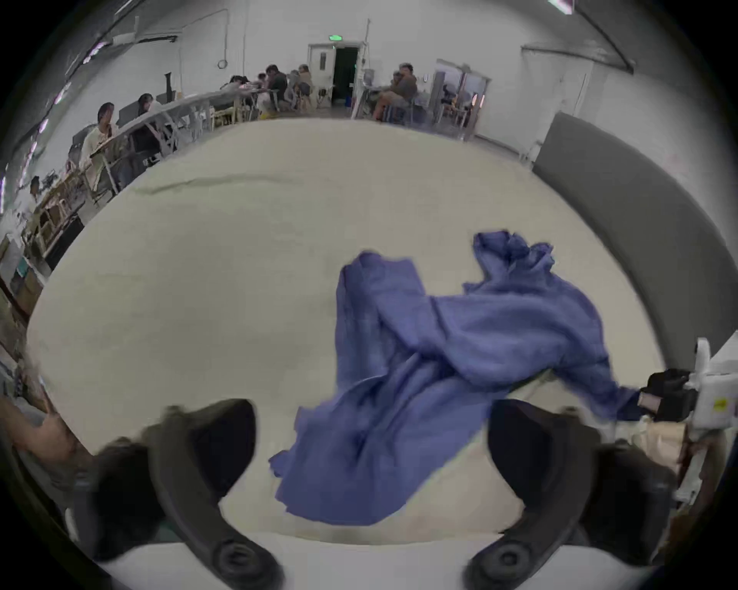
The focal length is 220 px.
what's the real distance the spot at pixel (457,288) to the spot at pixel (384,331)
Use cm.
11.5 centimeters.
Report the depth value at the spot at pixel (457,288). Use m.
0.260 meters.
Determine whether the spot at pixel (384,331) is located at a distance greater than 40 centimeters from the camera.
No.
